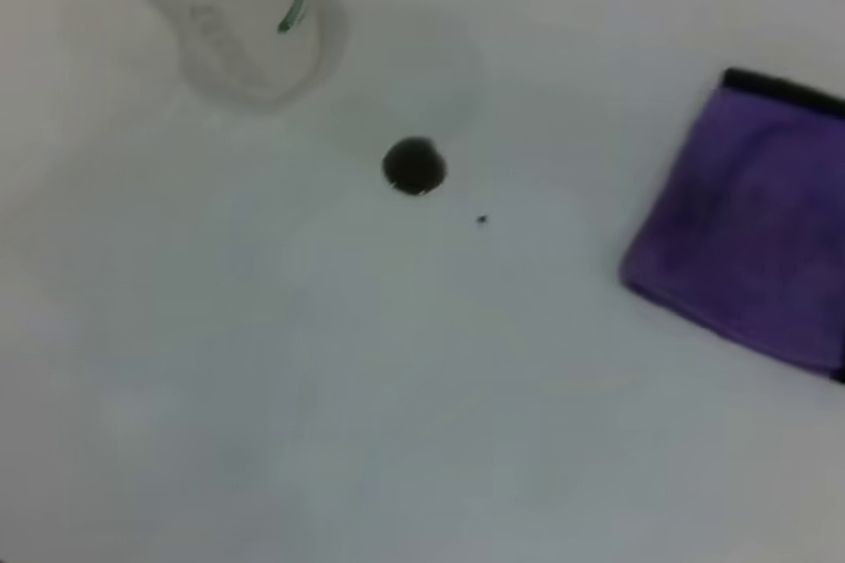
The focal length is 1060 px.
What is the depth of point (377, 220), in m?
0.514
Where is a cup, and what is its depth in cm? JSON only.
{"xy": [214, 0], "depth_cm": 44.7}
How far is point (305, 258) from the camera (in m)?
0.513
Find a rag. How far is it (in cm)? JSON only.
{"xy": [784, 246], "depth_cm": 46.9}
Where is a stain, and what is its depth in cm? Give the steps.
Pixel: (414, 167)
Edges: (387, 183), (439, 150)
Apparent size = sqrt((439 - 387)^2 + (183 - 150)^2) = 62 px
Real size ≈ 3.0 cm
Distance from the camera = focal length * real size / apparent size = 1060 * 3.0 / 62 = 51.3 cm
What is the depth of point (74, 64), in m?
0.570
